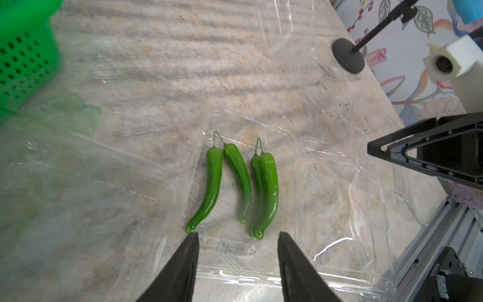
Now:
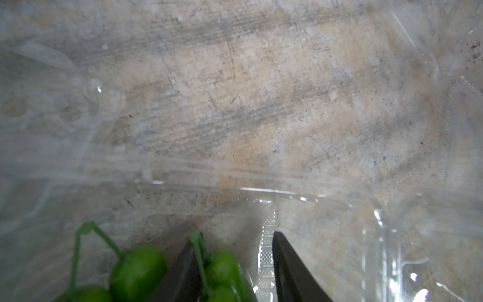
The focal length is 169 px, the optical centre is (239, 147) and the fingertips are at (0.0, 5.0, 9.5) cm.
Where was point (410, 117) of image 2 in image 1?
[319, 129]
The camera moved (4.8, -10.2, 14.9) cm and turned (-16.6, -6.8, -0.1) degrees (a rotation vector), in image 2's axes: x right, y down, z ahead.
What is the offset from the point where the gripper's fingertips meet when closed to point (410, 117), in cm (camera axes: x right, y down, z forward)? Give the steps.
Same point in image 1: (319, 129)
Lens distortion: small
Without the rotation = (319, 129) rotated by (16.6, 6.8, 0.1) degrees = (353, 73)
Parallax in x = 353 - 410 = -57 px
Pixels from centre = 353 - 239 = 114 px
Depth = (focal length * move right - pixels from centre * move ahead) / parallax = (169 * 4.8 - 114 * 14.9) / (-57) = (811.2 - 1698.6) / (-57) = -887.4 / (-57) = 15.6 cm
Right of the camera: about 15.8 cm
Down from the camera: about -2.6 cm
Offset = (right, down, depth) - fingertips = (15.8, -2.6, 15.6) - (0.0, 5.0, 9.5) = (15.8, -7.6, 6.1) cm
Is that point where the fingertips would close? no
